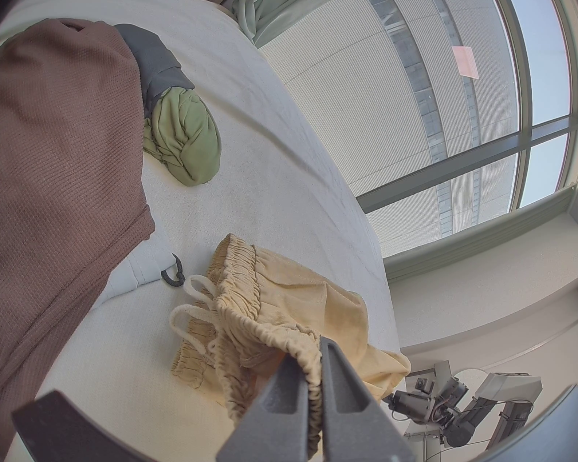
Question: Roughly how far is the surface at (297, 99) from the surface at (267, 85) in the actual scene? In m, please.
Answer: roughly 0.503 meters

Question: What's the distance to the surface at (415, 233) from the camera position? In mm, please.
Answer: roughly 1583 millimeters

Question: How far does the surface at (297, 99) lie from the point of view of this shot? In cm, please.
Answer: roughly 100.9 centimeters

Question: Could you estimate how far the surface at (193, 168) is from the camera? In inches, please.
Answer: roughly 8.1 inches

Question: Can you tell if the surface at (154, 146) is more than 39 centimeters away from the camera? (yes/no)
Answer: no

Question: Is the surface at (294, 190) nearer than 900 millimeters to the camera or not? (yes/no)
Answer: yes

